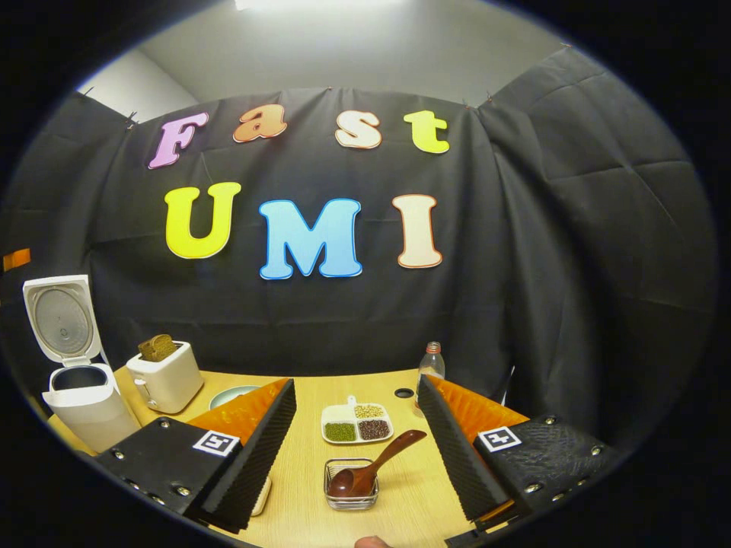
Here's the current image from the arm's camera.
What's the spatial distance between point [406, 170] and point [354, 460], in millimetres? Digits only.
1024

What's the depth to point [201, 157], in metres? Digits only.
0.712

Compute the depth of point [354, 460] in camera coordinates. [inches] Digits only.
13.3

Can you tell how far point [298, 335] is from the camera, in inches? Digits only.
31.2

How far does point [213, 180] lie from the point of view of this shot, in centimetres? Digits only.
74.0

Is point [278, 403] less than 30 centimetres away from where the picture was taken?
Yes

